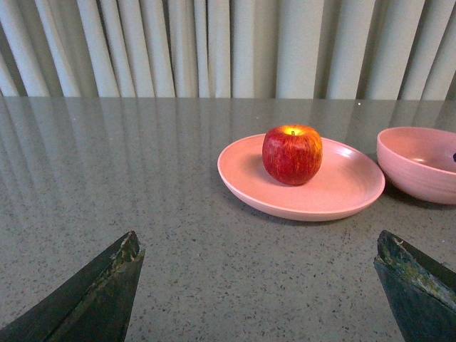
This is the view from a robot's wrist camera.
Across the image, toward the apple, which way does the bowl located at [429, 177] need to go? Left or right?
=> left
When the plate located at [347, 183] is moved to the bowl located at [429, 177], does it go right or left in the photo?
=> right
